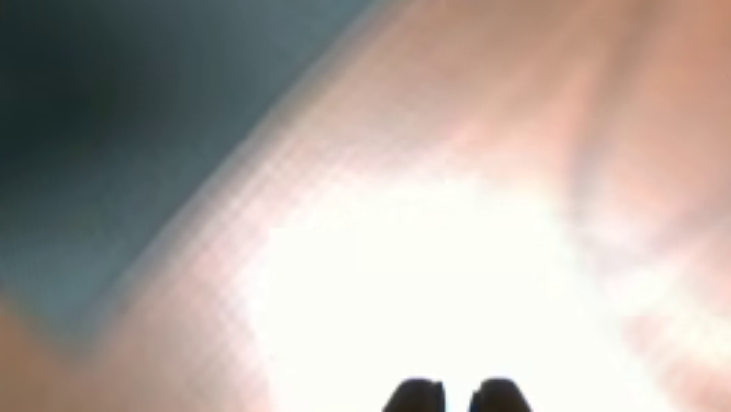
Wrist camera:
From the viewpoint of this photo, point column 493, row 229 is 10 in away.
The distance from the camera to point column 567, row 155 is 10 in.
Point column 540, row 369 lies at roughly 10 in from the camera.
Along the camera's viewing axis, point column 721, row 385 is 11 in out.
